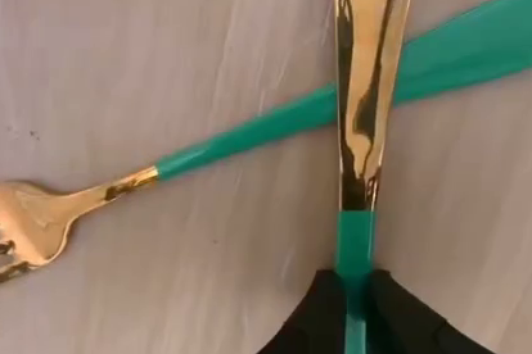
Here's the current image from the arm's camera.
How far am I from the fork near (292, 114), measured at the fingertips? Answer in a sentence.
I estimate 0.049 m.

